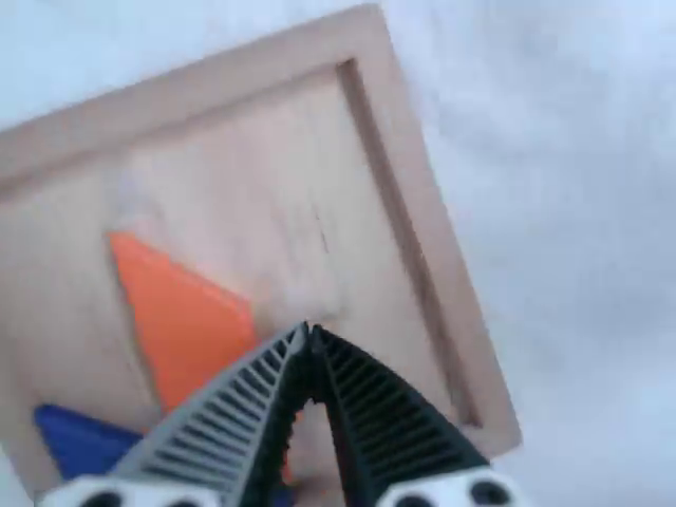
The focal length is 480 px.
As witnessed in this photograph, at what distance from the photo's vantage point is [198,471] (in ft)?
0.27

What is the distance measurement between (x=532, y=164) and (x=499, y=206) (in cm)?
1.5

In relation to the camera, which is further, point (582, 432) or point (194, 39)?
point (582, 432)

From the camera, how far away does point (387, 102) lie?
12.1 centimetres

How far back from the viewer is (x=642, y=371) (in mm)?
142

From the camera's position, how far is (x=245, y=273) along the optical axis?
0.12 metres

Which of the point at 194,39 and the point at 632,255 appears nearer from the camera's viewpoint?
the point at 194,39

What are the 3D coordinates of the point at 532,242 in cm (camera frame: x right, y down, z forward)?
(5.4, -0.4, 13.3)

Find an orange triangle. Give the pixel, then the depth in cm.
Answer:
[174,306], 12.1 cm

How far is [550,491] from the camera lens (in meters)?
0.14

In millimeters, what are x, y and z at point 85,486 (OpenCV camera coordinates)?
(-39, 36, 73)

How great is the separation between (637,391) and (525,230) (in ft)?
0.20

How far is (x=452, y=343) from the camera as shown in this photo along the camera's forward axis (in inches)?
5.18

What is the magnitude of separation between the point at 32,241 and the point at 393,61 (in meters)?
0.10

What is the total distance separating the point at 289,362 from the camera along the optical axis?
4.32 inches

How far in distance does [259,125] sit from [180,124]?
19 mm

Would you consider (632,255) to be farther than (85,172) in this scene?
Yes

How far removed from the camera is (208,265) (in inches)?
4.80
